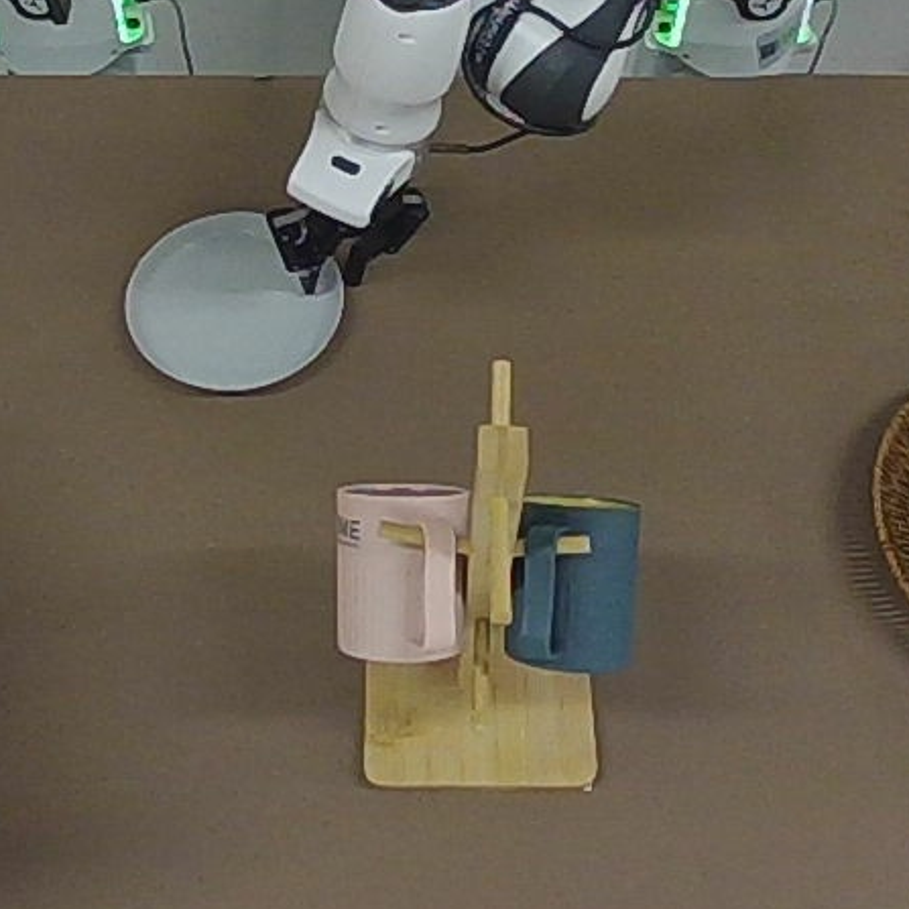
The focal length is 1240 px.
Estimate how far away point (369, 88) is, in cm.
85.9
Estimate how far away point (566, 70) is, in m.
0.865
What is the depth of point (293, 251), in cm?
102.4
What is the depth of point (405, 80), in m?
0.848
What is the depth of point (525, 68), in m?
0.877
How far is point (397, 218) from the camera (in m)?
1.063
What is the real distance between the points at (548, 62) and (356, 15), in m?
0.139
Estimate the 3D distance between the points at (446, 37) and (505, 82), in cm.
7.8
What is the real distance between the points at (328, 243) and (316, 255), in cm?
2.0
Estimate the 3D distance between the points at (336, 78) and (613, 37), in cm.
19.8
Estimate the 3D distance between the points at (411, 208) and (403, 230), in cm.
2.3
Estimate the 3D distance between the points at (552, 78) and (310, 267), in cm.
29.0
